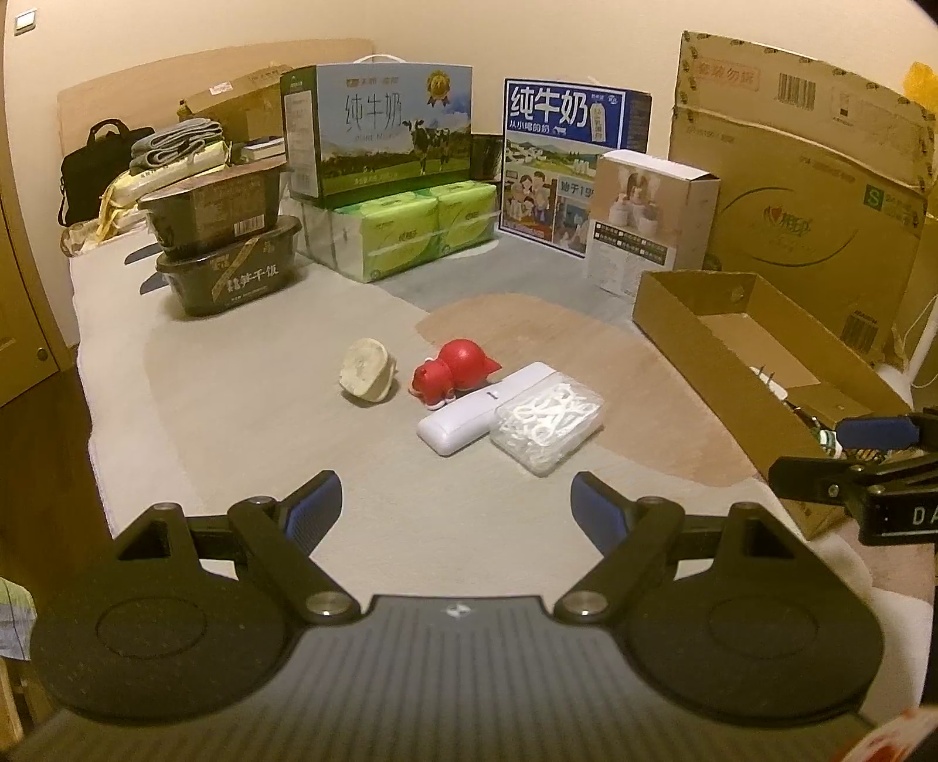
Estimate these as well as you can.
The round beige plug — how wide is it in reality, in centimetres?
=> 4.9
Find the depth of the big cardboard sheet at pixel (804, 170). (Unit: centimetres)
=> 38.3
